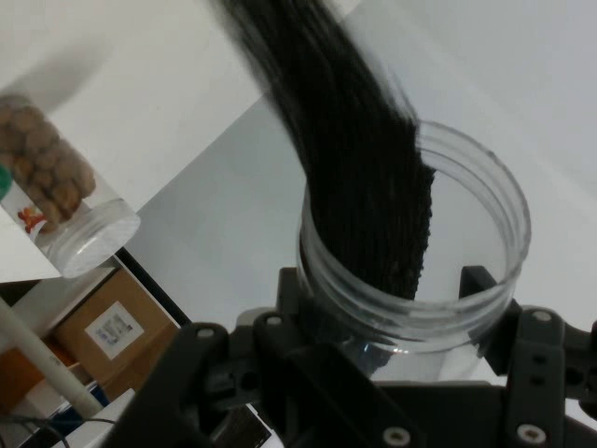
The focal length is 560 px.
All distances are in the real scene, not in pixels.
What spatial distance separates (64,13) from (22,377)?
1.020 m

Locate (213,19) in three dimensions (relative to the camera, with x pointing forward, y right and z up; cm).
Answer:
(52.2, -7.9, 18.8)

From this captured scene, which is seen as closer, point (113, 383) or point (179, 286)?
point (179, 286)

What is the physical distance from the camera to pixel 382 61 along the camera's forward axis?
37.22 inches

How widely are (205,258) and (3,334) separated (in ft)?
1.427

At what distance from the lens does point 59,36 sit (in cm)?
38.4

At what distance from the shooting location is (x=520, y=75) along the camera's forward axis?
2.920 ft

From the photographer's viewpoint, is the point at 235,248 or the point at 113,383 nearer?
the point at 235,248

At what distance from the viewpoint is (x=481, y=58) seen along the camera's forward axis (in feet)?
2.957

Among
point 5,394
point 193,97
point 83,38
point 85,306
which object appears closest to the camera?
point 83,38

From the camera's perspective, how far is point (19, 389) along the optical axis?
1181mm

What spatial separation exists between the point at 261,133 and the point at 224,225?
199mm

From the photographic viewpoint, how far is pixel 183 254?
1148mm

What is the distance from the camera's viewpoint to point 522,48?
87.9 centimetres

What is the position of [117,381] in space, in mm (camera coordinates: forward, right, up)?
(1349, -432, -376)

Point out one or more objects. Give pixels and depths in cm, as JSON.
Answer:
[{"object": "white-lidded jar", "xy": [55, 200], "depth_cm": 37.5}]

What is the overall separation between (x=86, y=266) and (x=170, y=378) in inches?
12.18

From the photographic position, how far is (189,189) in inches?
44.11
